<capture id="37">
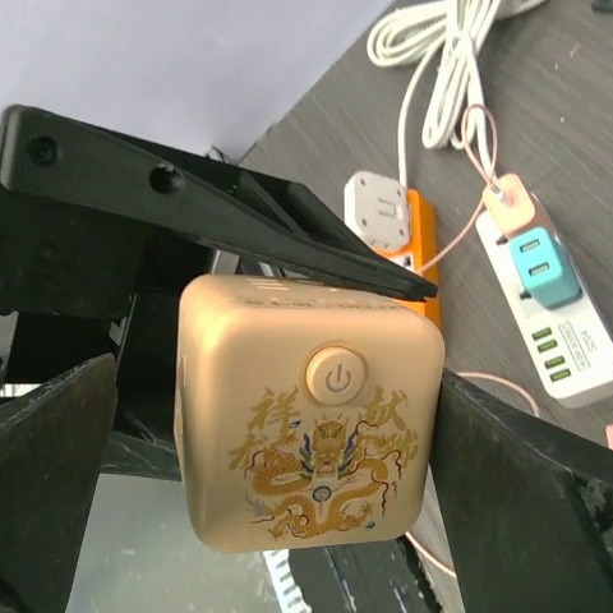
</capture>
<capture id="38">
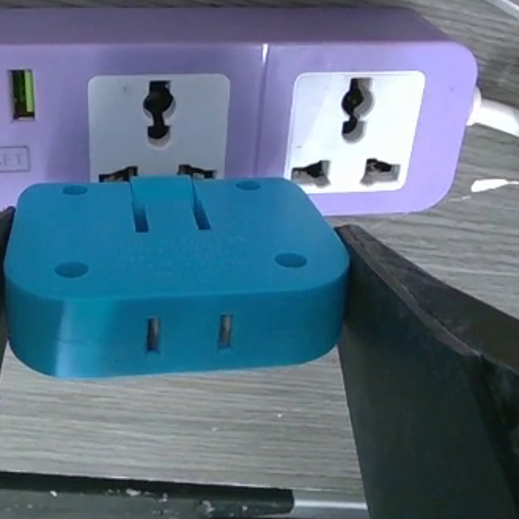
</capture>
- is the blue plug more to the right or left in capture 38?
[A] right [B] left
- [B] left
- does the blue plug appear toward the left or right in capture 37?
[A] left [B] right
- [B] right
